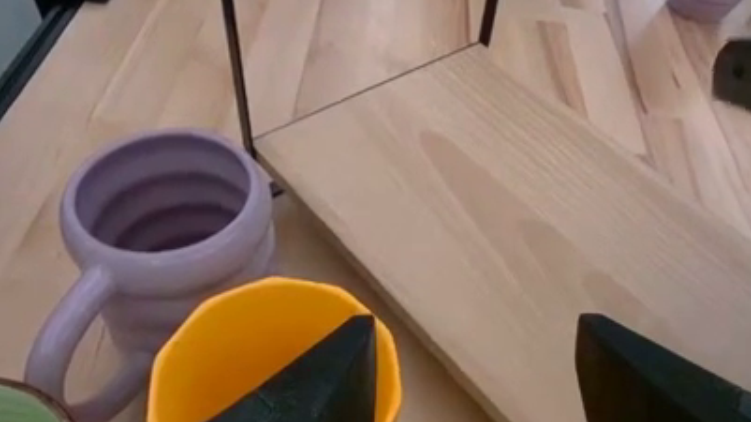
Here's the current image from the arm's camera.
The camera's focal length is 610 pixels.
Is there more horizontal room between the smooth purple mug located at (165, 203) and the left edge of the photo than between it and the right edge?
no
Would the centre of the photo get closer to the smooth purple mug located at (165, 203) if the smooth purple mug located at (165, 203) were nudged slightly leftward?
no
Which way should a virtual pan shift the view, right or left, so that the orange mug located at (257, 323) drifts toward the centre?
left
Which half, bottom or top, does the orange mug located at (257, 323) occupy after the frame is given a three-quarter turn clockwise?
bottom
